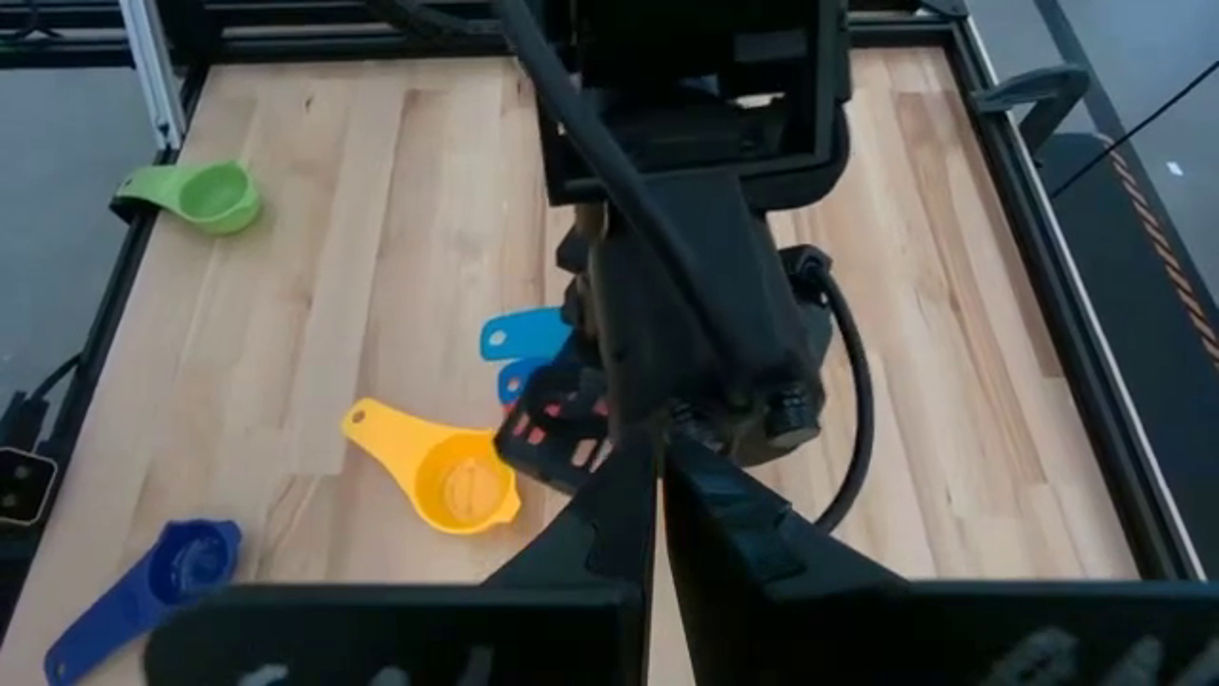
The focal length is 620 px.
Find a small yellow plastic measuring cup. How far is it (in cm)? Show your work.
Position in the image: (450, 473)
Edges: (419, 513), (442, 425)
Apparent size = sqrt((442 - 419)^2 + (513 - 425)^2) = 91 px
Actual size: about 5.7 cm
Distance = focal length * actual size / apparent size = 620 * 5.7 / 91 = 38.8 cm
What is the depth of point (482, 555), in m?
0.404
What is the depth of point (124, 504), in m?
0.419
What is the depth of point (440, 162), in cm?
54.6
